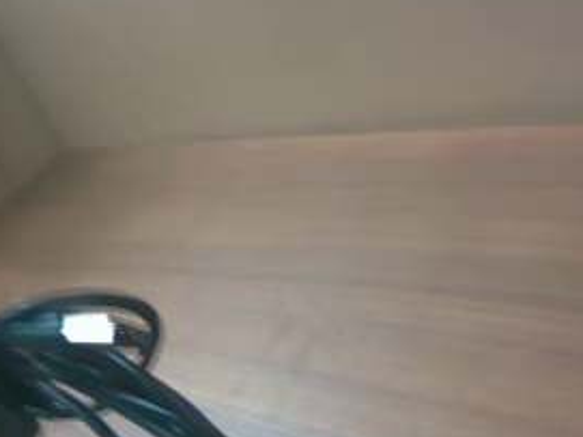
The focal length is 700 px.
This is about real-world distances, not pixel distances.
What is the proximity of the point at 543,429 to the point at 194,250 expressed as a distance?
0.407 m

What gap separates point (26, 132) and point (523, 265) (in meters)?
0.814

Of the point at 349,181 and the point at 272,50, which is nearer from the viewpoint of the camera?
the point at 349,181

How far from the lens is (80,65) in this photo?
0.981 metres

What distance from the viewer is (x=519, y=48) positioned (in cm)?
67.7

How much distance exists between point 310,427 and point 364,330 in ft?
0.316

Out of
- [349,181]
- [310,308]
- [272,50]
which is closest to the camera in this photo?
[310,308]

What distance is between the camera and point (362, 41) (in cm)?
74.7

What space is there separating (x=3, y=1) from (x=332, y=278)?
66.8 centimetres

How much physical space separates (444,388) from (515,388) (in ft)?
0.150

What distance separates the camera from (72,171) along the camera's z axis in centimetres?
105.6

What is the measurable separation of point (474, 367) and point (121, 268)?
1.380ft

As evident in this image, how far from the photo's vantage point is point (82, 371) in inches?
6.51

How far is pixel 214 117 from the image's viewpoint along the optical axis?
925mm

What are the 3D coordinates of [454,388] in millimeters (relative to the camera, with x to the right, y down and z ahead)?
(110, 117, 494)

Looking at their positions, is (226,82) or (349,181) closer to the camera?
(349,181)

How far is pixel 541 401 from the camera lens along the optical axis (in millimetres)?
463

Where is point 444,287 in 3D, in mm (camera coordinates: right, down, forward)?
(118, 55, 574)

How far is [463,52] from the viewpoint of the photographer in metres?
0.705

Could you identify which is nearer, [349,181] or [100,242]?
[349,181]

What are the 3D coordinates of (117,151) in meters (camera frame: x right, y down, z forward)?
(-0.266, -0.101, 1.042)

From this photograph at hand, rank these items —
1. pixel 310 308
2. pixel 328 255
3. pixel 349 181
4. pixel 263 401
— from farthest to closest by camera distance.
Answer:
1. pixel 349 181
2. pixel 328 255
3. pixel 310 308
4. pixel 263 401

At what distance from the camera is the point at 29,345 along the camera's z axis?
0.170 meters
